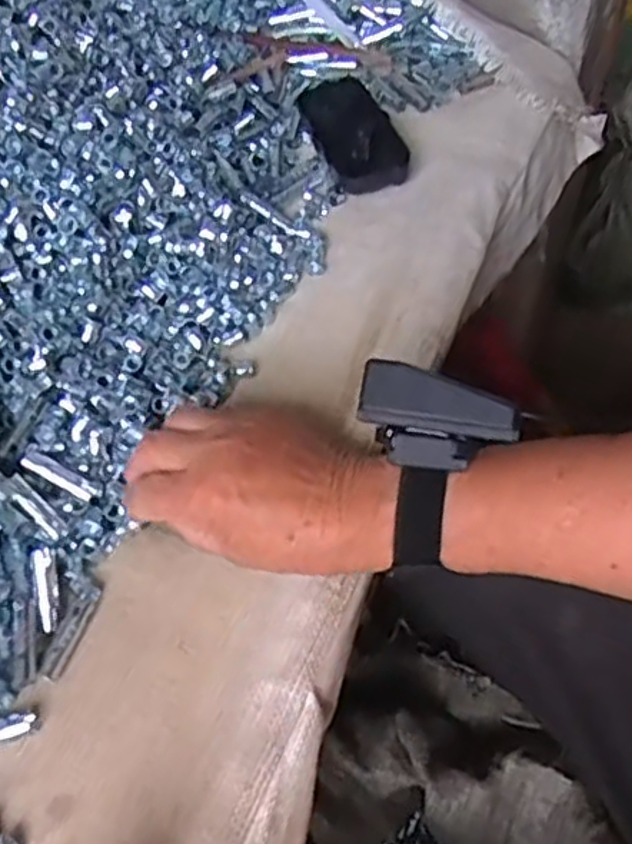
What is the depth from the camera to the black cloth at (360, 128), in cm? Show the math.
Edge pixels: (323, 81), (386, 187)
Real span across the line of sight ≈ 8.7 cm
Span in the image = √((386 − 323)² + (187 − 81)²) = 123 px
Focal length ≈ 820 px
Distance from the camera = focal length × real span / span in the image = 820 × 8.7 / 123 = 58.0 cm
